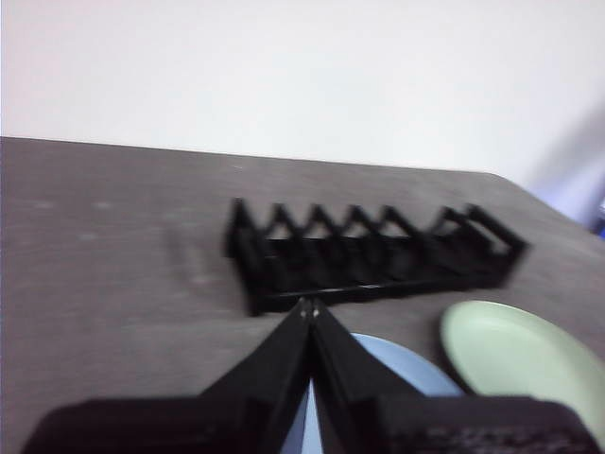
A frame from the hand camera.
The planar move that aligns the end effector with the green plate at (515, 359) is 23.6 cm to the right and 24.4 cm down.
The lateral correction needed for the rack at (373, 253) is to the right.
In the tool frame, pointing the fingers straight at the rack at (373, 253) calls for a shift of 8.1 cm to the right and 15.0 cm down.
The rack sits 54.4 cm from the camera.
